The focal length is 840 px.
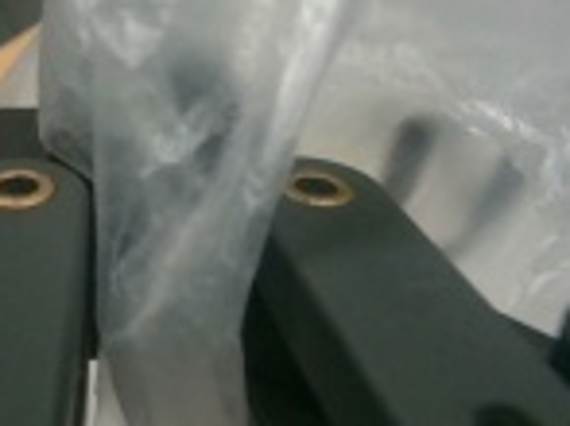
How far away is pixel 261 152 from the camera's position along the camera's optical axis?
85mm

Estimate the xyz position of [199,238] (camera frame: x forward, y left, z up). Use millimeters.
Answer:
(84, 9, -2)

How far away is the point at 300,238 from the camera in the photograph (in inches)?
3.14

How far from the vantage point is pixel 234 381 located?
85mm

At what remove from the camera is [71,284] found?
0.067 meters

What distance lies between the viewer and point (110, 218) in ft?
0.289

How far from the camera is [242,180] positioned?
0.085 m

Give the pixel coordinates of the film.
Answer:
(513, 1)

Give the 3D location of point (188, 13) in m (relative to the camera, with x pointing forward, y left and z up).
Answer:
(0.093, 0.011, 0.022)

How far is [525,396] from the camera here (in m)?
0.063

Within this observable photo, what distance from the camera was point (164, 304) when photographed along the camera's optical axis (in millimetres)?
85
